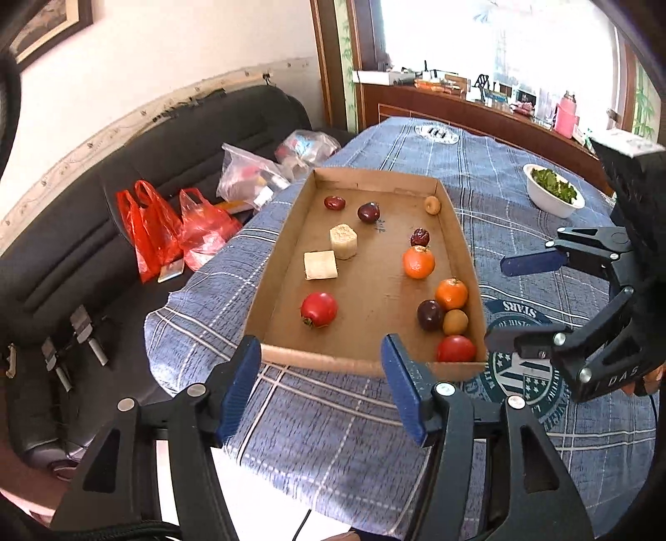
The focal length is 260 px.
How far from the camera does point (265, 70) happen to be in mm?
1092

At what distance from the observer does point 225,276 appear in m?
0.274

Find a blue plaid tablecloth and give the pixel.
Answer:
[500,199]

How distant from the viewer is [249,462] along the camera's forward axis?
160mm

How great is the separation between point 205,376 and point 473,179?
0.529 m

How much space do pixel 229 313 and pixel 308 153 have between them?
85.5cm

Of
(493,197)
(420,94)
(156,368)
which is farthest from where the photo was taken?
(420,94)

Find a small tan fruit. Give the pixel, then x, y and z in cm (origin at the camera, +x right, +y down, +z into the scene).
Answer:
[432, 204], at (15.9, -9.6, 33.1)

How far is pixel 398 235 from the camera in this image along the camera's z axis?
314 millimetres

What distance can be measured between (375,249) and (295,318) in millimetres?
126

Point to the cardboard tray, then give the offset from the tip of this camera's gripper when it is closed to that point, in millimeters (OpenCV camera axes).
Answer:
(286, 288), offset (-36, -18, 142)

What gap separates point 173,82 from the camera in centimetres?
81.8

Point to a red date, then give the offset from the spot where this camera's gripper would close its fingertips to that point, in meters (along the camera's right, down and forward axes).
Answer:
(419, 237), offset (0.118, -0.077, 0.156)

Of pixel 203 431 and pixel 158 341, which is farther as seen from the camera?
pixel 158 341

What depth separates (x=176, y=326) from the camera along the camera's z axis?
23.9 centimetres

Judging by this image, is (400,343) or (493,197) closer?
(400,343)

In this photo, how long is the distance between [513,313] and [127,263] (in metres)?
1.102

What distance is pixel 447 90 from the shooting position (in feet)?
2.404

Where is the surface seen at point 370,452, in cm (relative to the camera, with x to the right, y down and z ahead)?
(3.8, 13.5, 15.6)

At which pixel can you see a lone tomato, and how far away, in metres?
[319,309], 0.222 metres

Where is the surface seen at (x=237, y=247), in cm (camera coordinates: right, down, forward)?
(-10.6, -3.2, 31.7)

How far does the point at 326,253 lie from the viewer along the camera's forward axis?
26.1cm
